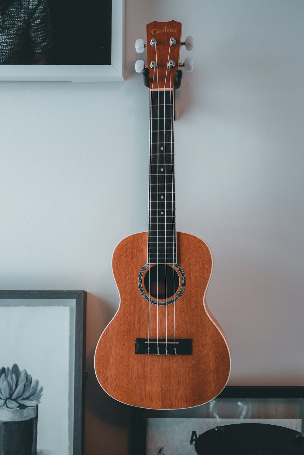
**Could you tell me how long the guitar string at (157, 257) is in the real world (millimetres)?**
457

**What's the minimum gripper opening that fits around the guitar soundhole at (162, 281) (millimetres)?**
56

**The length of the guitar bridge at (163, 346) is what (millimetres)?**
84

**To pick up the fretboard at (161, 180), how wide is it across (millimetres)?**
38

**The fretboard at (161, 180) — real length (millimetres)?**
268

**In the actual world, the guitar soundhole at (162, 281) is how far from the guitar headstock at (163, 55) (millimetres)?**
355

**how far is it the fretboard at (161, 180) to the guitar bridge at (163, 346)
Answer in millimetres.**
252

